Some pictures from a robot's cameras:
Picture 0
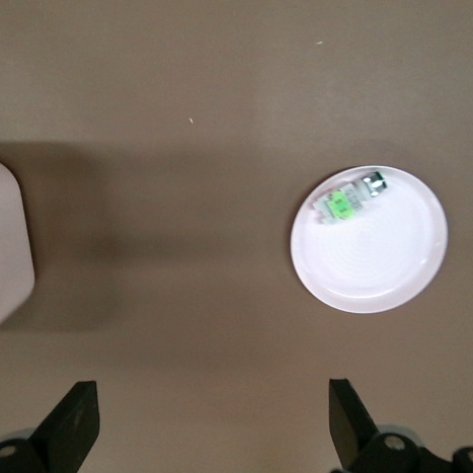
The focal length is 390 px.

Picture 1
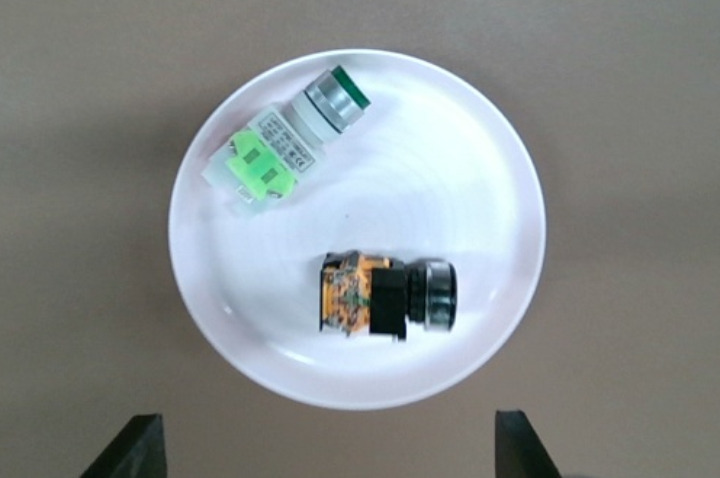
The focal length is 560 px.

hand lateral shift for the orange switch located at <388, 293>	Right by 0.023 meters.
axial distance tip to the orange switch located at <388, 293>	0.115 meters.
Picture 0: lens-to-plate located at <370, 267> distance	0.494 meters.
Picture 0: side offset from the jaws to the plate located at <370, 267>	Right by 0.179 meters.
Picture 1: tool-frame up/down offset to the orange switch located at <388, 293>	Up by 0.009 meters.
